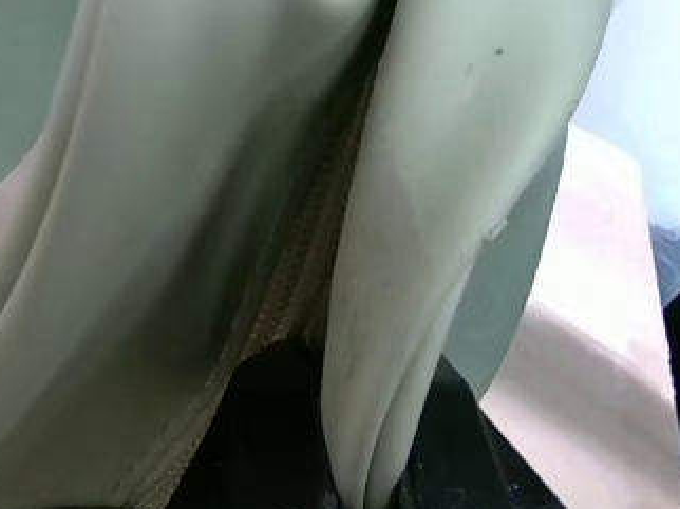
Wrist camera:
Query: The point at (252, 408) is how far from the camera?
Result: 6.5 centimetres.
Query: The point at (497, 138) is how far from the camera?
Result: 6.7 centimetres.
Query: The point at (376, 157) is how far from the camera?
Result: 6.5 centimetres.
